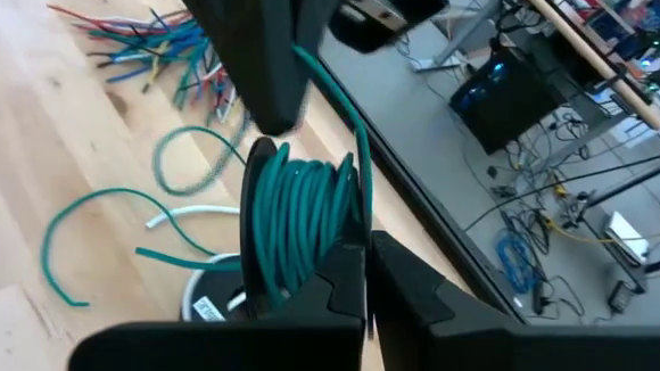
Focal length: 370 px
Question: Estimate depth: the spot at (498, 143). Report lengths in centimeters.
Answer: 231.6

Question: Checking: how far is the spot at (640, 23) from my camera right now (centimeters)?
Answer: 181.4

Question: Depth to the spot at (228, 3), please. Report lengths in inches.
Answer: 4.7

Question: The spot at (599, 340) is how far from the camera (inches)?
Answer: 1.4

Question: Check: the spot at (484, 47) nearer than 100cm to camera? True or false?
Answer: False.

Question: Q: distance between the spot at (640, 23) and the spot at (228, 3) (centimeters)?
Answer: 244.5

